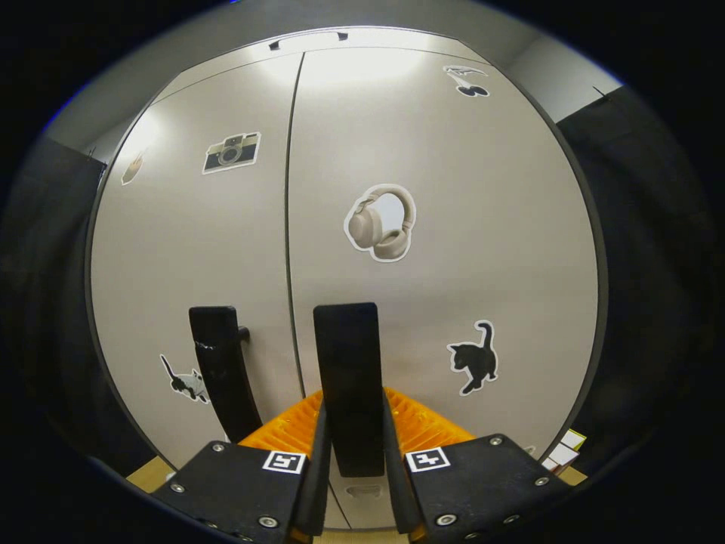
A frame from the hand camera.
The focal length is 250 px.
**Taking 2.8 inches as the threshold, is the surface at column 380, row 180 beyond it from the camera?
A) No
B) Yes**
B)

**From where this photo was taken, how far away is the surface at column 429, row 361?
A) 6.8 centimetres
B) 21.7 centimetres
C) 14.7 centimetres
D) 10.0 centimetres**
C)

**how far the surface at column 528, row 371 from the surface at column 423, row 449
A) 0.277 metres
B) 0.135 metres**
B)

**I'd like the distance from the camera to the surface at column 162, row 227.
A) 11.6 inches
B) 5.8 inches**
B)

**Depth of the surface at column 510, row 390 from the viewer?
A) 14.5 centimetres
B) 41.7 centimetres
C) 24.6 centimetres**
A)

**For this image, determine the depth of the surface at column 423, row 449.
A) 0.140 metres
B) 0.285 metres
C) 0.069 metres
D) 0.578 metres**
C)

